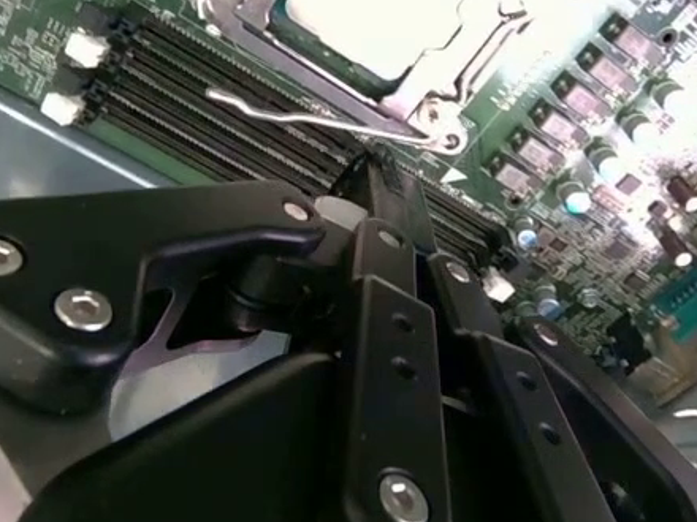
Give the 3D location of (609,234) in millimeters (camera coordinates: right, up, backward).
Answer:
(92, 9, -222)

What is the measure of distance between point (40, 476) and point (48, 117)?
0.521 ft

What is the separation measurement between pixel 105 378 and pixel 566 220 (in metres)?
0.181

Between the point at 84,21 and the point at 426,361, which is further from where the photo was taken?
the point at 84,21

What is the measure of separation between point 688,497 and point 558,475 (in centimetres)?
2.9

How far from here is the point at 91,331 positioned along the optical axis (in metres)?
0.072

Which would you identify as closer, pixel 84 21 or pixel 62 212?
pixel 62 212

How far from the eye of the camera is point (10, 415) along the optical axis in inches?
2.78

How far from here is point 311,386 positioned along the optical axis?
0.086m

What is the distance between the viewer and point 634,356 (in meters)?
0.229

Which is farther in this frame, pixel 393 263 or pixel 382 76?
pixel 382 76

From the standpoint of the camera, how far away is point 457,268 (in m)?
0.132

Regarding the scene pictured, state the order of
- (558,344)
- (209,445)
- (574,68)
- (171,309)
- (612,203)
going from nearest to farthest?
1. (209,445)
2. (171,309)
3. (558,344)
4. (574,68)
5. (612,203)

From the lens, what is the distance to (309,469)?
0.074 m

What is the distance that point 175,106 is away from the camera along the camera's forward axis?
0.192 meters

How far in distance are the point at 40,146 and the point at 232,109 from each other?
0.060m

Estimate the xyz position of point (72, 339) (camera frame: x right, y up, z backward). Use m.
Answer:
(-0.031, -0.009, -0.070)

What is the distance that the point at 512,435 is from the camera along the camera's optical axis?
0.279 feet

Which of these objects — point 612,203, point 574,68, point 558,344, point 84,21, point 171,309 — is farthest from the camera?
point 612,203

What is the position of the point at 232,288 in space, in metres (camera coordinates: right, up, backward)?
(-0.020, -0.005, -0.110)

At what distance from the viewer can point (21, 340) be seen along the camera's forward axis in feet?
0.222

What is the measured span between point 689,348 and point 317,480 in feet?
0.659

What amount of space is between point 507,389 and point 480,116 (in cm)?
12.4
